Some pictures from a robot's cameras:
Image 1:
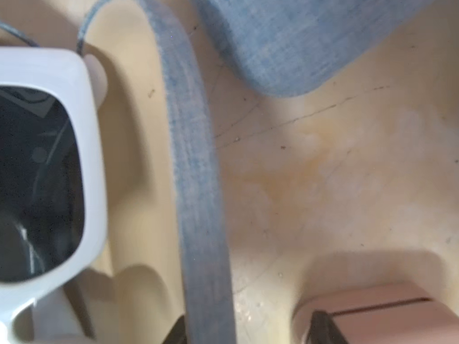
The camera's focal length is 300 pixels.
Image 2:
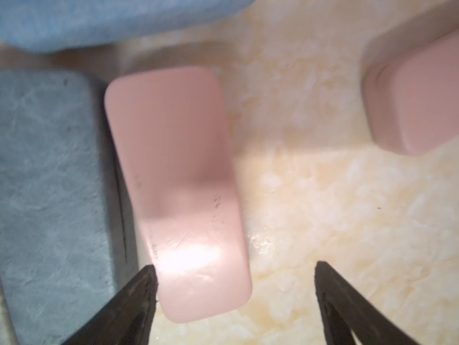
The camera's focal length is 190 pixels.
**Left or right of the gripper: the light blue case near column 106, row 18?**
To reach the light blue case near column 106, row 18, the hand has to go left.

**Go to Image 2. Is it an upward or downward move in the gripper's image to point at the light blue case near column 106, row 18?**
To point straight at the light blue case near column 106, row 18, the robot's hand shifts in its camera picture up.

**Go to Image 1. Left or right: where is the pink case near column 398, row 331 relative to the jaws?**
Horizontally, the pink case near column 398, row 331 is offset from the gripper to the right.

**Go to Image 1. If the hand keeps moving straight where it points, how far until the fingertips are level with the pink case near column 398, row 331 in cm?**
For the fingertips to be even with the pink case near column 398, row 331, the arm must advance 1.4 cm.

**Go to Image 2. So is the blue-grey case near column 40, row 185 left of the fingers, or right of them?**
The blue-grey case near column 40, row 185 is positioned to the gripper's left.

